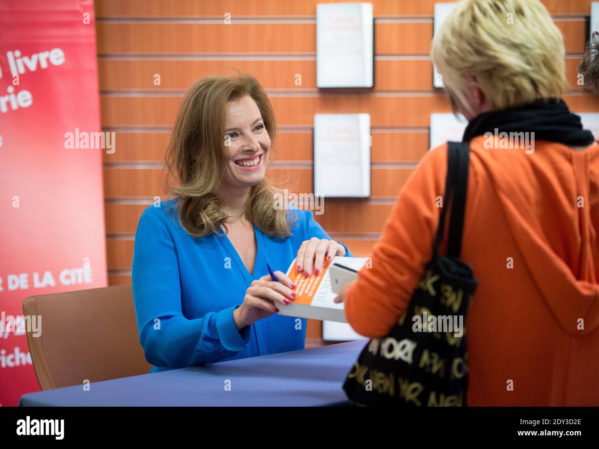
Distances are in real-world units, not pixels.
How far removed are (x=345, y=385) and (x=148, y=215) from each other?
41.6 inches

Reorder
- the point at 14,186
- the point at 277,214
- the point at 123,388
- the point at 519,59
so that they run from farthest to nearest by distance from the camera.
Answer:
the point at 14,186, the point at 277,214, the point at 123,388, the point at 519,59

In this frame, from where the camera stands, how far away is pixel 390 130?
3.73 meters

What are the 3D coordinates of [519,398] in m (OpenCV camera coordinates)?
(0.42, 0.34, 1.04)

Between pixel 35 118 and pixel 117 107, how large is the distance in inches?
23.7

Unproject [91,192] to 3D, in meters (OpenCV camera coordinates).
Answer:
(-1.30, -0.20, 3.39)

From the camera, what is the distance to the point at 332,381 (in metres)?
1.47

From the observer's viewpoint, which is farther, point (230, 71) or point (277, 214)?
point (230, 71)

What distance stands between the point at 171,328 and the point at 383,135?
8.05 feet

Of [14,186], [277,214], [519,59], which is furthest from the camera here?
[14,186]

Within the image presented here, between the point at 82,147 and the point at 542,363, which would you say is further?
the point at 82,147

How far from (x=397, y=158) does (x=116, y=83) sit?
2001mm

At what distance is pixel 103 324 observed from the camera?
6.80 ft

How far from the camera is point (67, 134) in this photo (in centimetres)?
332

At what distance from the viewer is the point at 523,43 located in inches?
39.3

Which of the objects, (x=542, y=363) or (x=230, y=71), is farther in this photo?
(x=230, y=71)

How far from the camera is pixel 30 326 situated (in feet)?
6.18

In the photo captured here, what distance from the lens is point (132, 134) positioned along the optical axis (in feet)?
12.3

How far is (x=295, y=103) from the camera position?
3.71 m

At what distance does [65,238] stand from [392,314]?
281cm

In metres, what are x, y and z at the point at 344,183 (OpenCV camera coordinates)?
(0.31, -0.28, 3.66)

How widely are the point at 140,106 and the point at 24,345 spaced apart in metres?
1.71

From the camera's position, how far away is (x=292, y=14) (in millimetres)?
3658
